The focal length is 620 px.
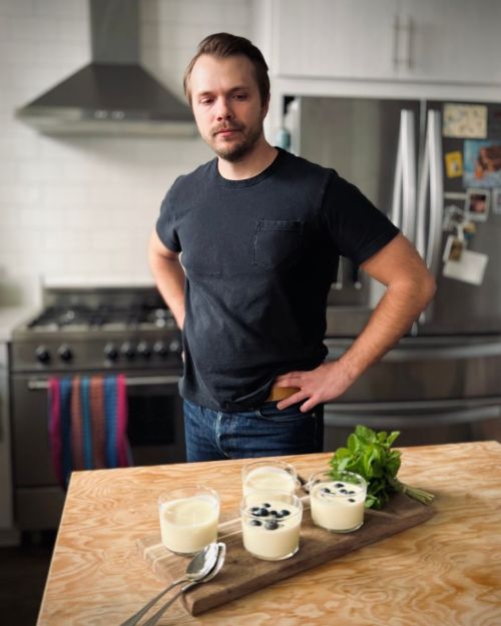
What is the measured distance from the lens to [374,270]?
1541 mm

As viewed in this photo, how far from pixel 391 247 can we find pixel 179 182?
63 cm

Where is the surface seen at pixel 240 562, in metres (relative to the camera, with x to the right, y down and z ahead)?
(-0.01, 0.39, 0.96)

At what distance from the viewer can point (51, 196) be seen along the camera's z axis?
323 cm

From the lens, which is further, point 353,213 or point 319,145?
point 319,145

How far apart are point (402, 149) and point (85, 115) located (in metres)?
1.41

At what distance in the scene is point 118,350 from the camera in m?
2.66

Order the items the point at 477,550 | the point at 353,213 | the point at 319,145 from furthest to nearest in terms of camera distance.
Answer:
the point at 319,145 → the point at 353,213 → the point at 477,550

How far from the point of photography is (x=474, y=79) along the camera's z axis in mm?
2709

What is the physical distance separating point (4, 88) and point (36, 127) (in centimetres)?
27

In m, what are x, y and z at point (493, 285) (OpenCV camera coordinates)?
(1.09, -0.12, 2.75)

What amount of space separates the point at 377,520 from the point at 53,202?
8.77ft

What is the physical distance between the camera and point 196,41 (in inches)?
127

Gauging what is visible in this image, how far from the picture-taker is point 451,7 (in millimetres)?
2656

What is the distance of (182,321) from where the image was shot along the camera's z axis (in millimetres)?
1990

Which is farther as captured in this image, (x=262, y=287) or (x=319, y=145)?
(x=319, y=145)

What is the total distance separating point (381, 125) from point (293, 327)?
1.40 m

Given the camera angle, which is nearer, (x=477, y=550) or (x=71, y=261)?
(x=477, y=550)

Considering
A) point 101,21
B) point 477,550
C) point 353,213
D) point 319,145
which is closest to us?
point 477,550

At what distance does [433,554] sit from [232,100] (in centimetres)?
109

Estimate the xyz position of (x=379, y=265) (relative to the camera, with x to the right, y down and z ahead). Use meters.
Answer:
(0.32, -0.12, 1.53)

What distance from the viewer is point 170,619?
2.77ft

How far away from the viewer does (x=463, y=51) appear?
2.69 meters
